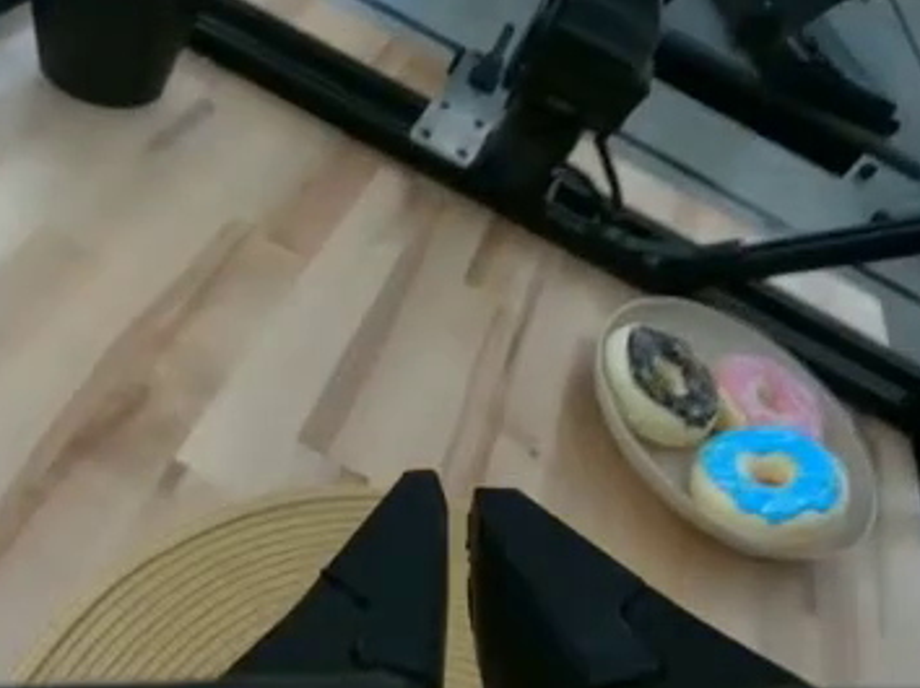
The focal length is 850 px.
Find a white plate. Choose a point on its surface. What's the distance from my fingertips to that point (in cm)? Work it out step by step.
Where the fingertips would meet: at (467, 513), depth ≈ 11.0 cm
White plate: at (721, 336), depth ≈ 57.4 cm
Ahead = object depth - fingertip depth = 57.4 - 11.0 = 46.4 cm
Right of the fingertips ≈ 21.7 cm
Down from the fingertips ≈ -4.0 cm
Total distance = √(ahead² + right² + down²) = √(46.4² + 21.7² + (-4.0)²) = 51.4 cm
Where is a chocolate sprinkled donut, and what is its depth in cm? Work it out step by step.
Position in the image: (669, 369)
Edge pixels: (628, 332), (717, 420)
Size in the image = √((717 - 628)² + (420 - 332)²) = 125 px
Real size ≈ 7.4 cm
Distance from the camera = focal length · real size / size in the image = 850 · 7.4 / 125 = 50.3 cm
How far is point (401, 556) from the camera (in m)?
0.080
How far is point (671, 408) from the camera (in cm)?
49.4
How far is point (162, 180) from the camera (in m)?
0.515
